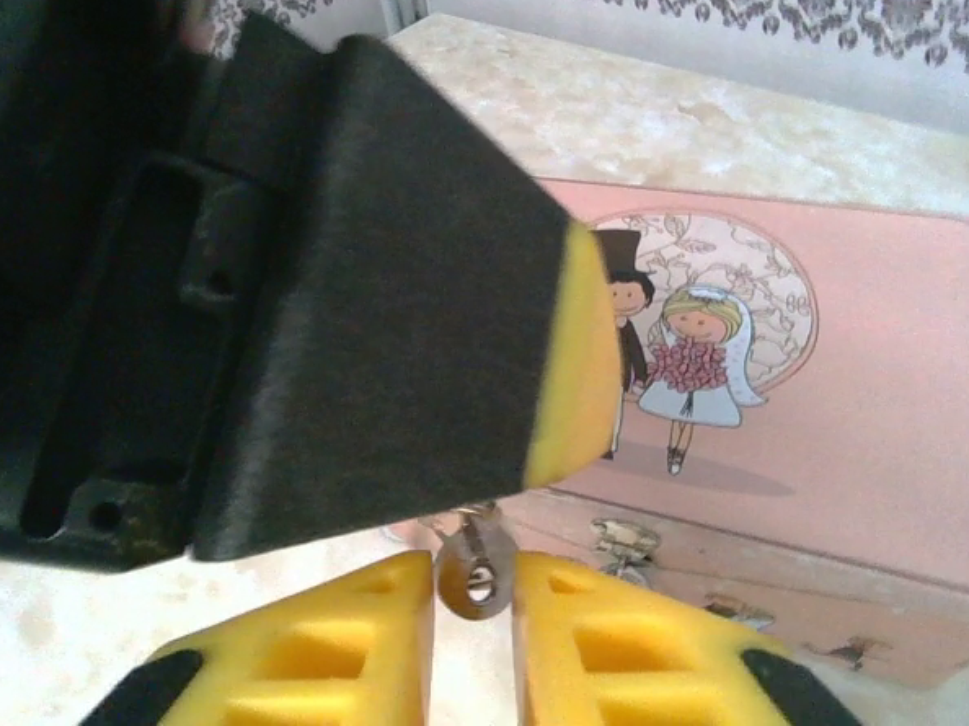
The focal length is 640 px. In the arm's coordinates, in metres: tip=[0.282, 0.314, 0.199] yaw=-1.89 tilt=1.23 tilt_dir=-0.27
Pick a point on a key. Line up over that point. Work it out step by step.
Key: pixel (473, 570)
Where the gripper would land: (474, 583)
Error right in the picture ≈ -0.001 m
Error up in the picture ≈ 0.003 m
Picture right, in the arm's axes = (cos(yaw), sin(yaw)) = (cos(-1.89), sin(-1.89)) = (-0.314, -0.949)
Picture up, in the arm's axes = (-sin(yaw), cos(yaw)) = (0.949, -0.314)
Move = error right · picture right + error up · picture up = -0.001 · (-0.314, -0.949) + 0.003 · (0.949, -0.314) = (0.003, 0.000) m
New position = tip + move = (0.282, 0.314) + (0.003, 0.000) = (0.285, 0.314) m
Distance to move = √(0.003² + 0.000²) = 0.003 m
Already lined up (within 0.02 m)? 0.003 < 0.02, so yes
